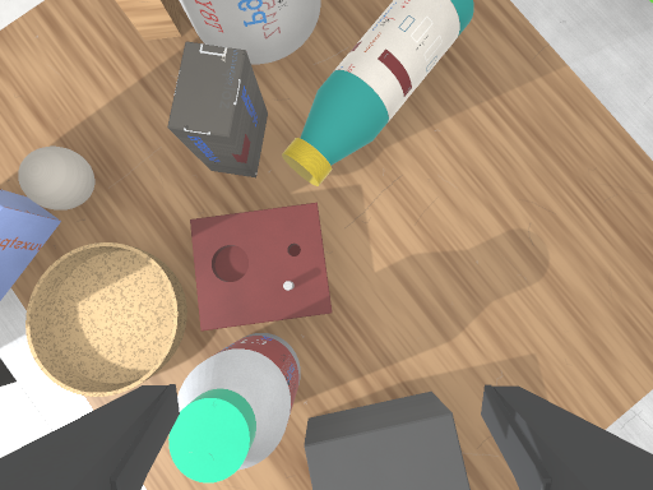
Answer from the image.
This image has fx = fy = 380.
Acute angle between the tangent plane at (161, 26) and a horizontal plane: 90 deg
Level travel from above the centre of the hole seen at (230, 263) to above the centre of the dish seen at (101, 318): 3.3 in
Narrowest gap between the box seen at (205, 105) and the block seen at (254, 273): 1.1 in
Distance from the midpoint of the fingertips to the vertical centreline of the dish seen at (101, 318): 5.5 in
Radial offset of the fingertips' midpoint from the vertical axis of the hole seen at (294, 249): 2.2 in
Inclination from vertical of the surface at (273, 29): 1 deg
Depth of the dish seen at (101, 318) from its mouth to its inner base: 0.7 in
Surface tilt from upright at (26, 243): 0 deg
